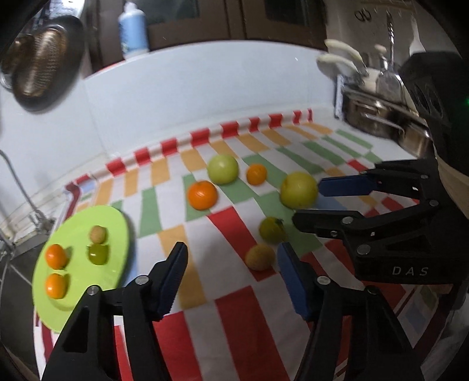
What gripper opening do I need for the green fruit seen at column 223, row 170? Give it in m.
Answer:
0.047 meters
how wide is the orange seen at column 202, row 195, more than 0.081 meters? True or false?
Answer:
False
